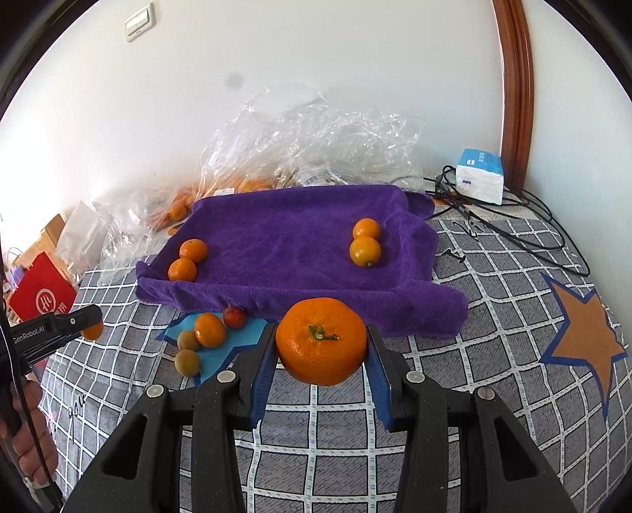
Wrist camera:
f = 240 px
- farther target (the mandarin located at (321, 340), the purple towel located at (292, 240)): The purple towel
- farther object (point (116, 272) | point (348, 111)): Point (348, 111)
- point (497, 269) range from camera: 22.9 centimeters
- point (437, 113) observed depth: 38.8 centimeters
